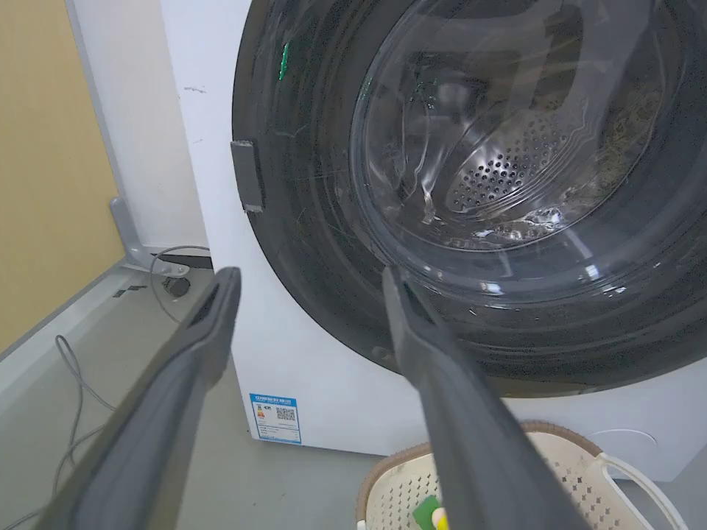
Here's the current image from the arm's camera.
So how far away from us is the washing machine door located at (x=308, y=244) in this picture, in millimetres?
346 millimetres
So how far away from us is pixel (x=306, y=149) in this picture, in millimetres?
308 millimetres
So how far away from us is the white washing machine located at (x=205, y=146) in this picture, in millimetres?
321 millimetres
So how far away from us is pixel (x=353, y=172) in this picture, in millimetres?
347 millimetres
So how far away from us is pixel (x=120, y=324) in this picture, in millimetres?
855 millimetres
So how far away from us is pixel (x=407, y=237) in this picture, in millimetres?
394 millimetres
